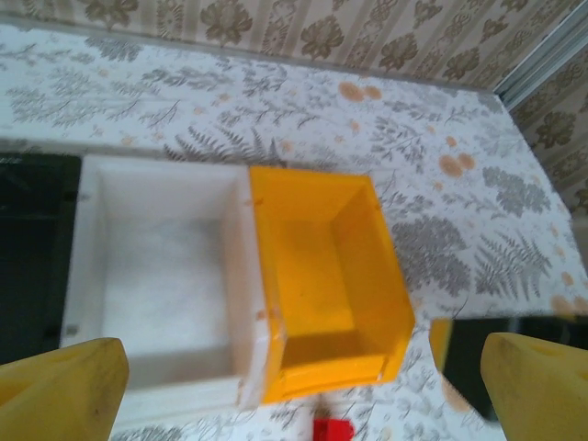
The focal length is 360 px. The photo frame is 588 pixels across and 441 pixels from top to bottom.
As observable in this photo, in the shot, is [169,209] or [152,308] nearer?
[152,308]

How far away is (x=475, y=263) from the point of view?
0.446m

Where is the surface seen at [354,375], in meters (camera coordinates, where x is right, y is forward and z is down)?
(0.046, 0.287, 0.124)

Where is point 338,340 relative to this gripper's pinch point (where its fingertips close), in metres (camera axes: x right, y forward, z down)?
(0.037, 0.239, 0.077)

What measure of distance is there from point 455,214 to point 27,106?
1.643ft

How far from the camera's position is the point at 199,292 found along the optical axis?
311 millimetres

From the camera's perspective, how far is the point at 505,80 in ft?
2.279

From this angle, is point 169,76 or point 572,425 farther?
point 169,76

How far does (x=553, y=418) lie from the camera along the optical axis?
2.72 inches

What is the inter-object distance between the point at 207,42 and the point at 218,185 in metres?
0.293

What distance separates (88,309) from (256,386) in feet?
0.401

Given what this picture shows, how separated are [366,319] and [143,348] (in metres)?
0.192

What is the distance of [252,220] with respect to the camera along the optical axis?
0.909 feet

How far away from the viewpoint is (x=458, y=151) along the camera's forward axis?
0.547 metres

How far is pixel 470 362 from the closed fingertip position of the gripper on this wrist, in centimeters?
15.0

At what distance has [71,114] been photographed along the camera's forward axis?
0.353 meters

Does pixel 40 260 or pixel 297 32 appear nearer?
pixel 40 260

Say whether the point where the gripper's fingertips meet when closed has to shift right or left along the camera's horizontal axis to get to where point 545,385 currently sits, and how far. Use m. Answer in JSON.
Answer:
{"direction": "right", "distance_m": 0.048}

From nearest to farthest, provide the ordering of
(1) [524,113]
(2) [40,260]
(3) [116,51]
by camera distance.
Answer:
(2) [40,260] → (3) [116,51] → (1) [524,113]

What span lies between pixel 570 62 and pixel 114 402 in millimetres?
813

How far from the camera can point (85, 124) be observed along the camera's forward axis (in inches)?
13.90

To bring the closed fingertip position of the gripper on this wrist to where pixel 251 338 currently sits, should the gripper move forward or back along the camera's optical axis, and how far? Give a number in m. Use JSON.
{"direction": "forward", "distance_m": 0.149}

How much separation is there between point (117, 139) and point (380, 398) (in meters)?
0.355

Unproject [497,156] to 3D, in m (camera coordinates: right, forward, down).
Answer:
(0.325, 0.576, -0.105)

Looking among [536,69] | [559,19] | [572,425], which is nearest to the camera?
[572,425]

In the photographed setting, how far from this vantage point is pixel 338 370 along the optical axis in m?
0.280

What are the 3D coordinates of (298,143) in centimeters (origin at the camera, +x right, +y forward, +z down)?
(0.1, 43.9, -9.5)
